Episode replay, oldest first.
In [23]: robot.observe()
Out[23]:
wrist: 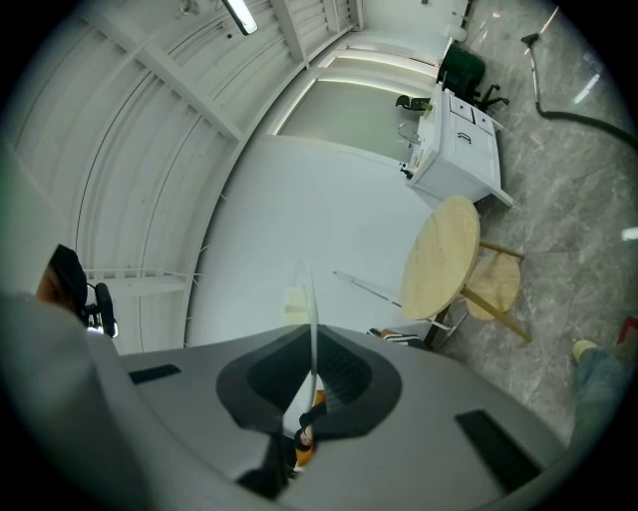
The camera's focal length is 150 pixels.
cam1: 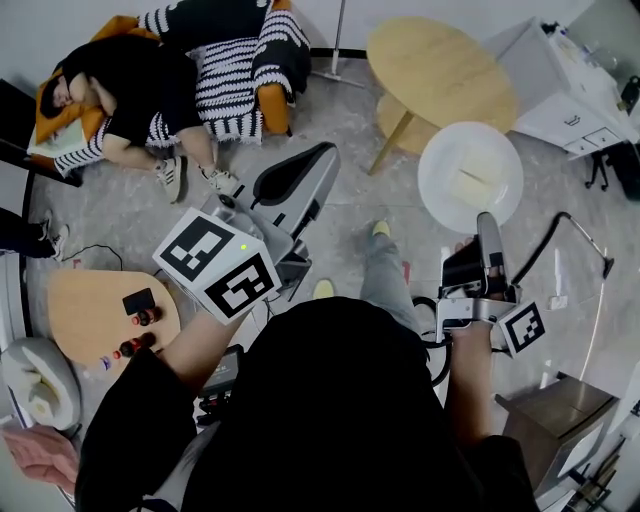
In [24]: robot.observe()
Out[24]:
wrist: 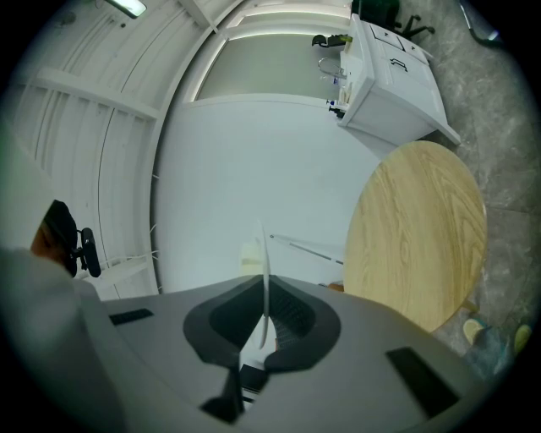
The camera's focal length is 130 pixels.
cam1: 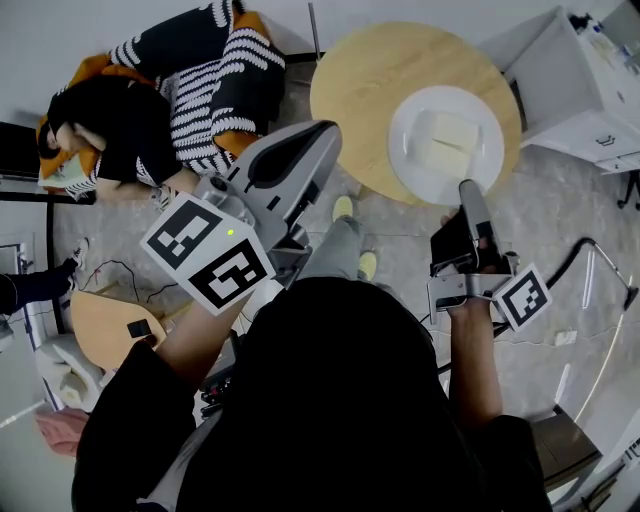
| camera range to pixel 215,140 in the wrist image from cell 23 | 4 ft |
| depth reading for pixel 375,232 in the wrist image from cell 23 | 4 ft |
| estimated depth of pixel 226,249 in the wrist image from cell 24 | 4 ft |
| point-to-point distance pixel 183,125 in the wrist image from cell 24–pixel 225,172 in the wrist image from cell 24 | 3 ft |
